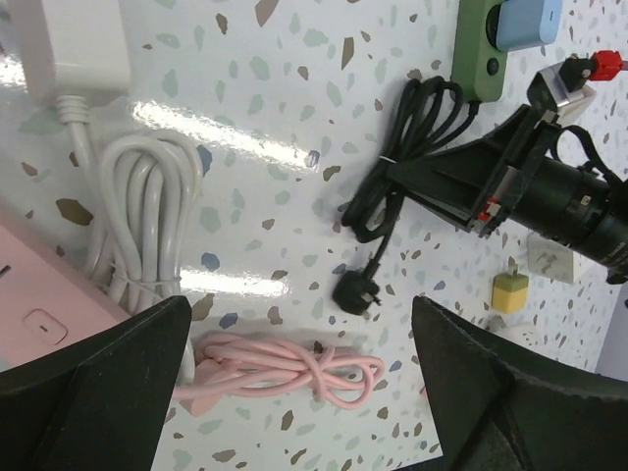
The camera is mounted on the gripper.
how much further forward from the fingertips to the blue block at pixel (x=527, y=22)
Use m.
0.276 m from the fingertips.
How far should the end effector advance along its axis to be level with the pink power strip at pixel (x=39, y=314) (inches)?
0.4 in.
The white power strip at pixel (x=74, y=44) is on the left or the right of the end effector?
The white power strip at pixel (x=74, y=44)? left.
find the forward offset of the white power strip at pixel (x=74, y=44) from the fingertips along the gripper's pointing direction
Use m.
Something like 0.088 m.
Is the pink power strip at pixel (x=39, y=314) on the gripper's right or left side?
Left, that's it.
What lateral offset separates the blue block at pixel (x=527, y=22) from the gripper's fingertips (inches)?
7.5 in to the right to line up with the blue block at pixel (x=527, y=22).
